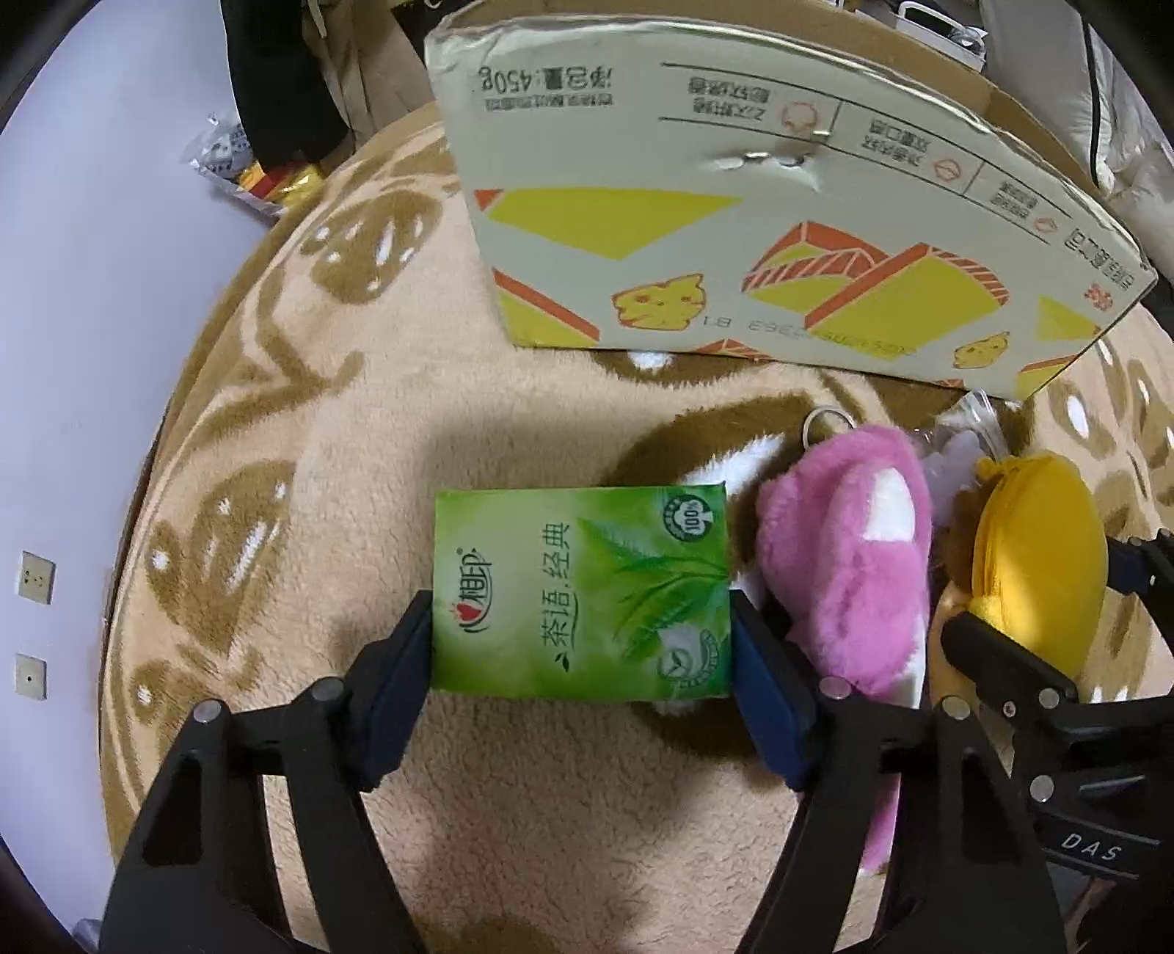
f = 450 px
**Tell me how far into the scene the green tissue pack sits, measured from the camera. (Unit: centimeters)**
Approx. 10.1cm

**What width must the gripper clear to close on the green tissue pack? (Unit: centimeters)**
Approx. 5.0cm

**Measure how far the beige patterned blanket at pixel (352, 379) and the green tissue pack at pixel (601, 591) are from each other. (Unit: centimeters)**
Approx. 13.7cm

